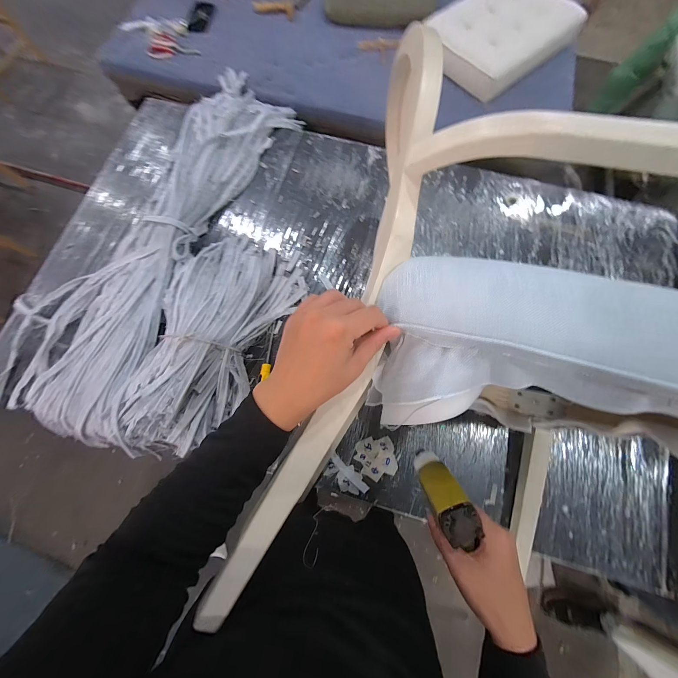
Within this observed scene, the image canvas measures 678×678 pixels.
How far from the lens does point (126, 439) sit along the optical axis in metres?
0.69

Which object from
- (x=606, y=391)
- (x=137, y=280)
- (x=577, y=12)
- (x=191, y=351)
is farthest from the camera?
(x=577, y=12)

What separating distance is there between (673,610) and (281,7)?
2.99 meters

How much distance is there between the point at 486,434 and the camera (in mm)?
749

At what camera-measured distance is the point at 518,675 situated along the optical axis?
1.031 feet

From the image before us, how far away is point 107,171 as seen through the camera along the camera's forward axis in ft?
3.28

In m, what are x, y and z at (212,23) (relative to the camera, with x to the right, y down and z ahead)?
(-0.551, -1.377, 1.249)

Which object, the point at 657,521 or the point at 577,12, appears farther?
the point at 577,12

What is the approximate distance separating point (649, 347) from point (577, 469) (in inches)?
26.17

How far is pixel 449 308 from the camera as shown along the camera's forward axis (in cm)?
30.3

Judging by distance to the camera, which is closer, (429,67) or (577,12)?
(429,67)

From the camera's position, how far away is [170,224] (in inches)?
32.96

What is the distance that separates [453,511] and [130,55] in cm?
187.4

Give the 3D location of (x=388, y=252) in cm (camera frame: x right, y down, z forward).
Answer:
(6.5, -11.3, 37.5)

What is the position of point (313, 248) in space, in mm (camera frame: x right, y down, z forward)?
(-80, -285, 904)

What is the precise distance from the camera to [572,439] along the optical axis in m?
0.74

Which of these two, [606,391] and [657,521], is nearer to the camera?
[606,391]

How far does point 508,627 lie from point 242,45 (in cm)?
188.8

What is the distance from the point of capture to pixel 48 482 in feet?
4.62

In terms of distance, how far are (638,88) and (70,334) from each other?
3042mm

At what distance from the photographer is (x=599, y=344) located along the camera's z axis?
0.855 feet

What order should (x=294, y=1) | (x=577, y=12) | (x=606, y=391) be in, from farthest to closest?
(x=294, y=1) → (x=577, y=12) → (x=606, y=391)

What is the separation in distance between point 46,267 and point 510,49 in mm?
1805
